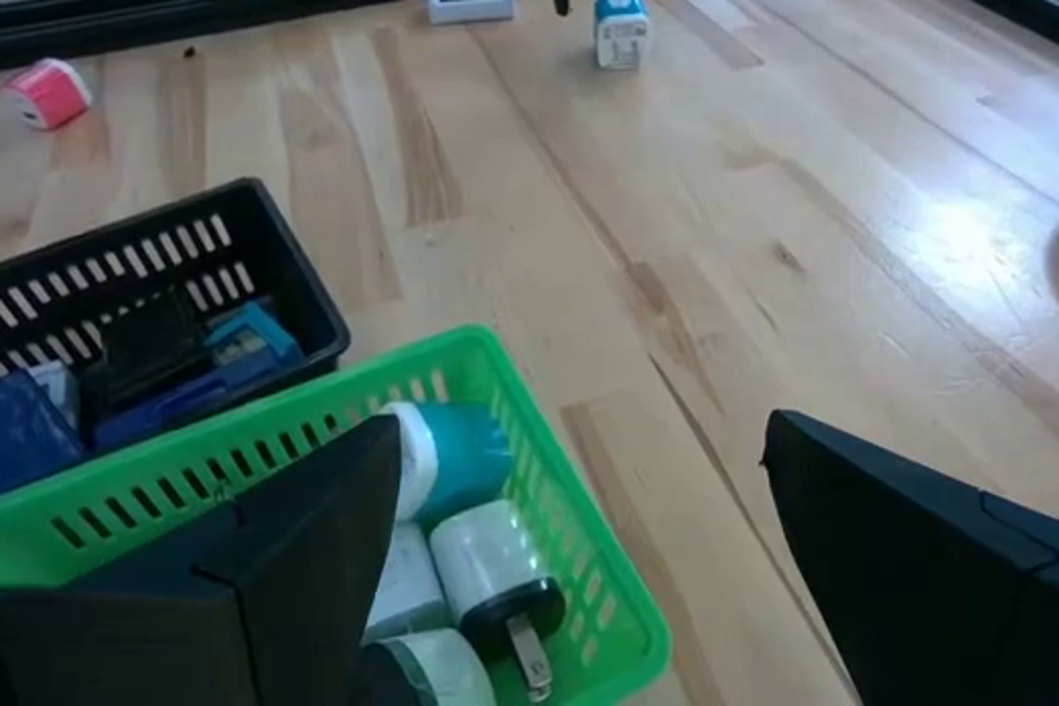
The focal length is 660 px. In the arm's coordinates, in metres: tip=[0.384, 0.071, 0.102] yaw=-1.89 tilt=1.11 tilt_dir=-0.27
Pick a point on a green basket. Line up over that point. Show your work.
Green basket: at (39, 534)
Spot straight below the gripper: (606, 596)
Gap right in the picture ≈ -0.153 m
Gap up in the picture ≈ 0.021 m
Picture right, in the arm's axes = (cos(yaw), sin(yaw)) = (cos(-1.89), sin(-1.89)) = (-0.314, -0.949)
Picture up, in the arm's axes = (-sin(yaw), cos(yaw)) = (0.949, -0.314)
Move = gap right × picture right + gap up × picture up = -0.153 × (-0.314, -0.949) + 0.021 × (0.949, -0.314) = (0.068, 0.139) m
New position = tip + move = (0.384, 0.071) + (0.068, 0.139) = (0.452, 0.210) m
Length of the move = √(0.068² + 0.139²) = 0.155 m
Already lined up (within 0.02 m)? 0.155 ≥ 0.02, so no
